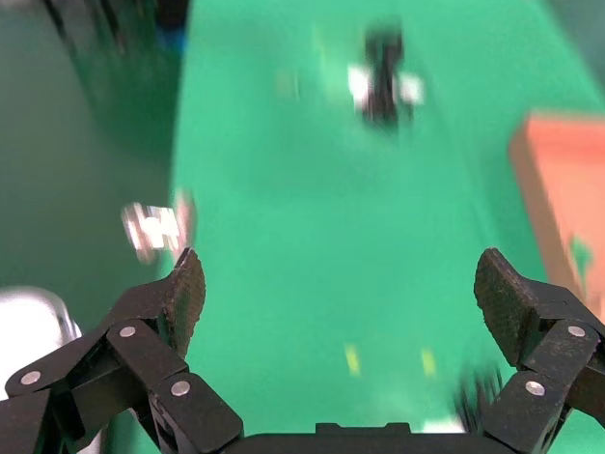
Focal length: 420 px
viewer distance to the spot at pixel (365,53) ... 57.2 centimetres.
measured depth of the spot at pixel (414,42) ... 58.4 centimetres.
depth at the spot at pixel (587,286) ... 41.1 centimetres.
the spot at pixel (294,407) observed depth ... 34.5 centimetres.
the spot at pixel (218,375) distance from the spot at pixel (587,286) ... 36.6 centimetres.
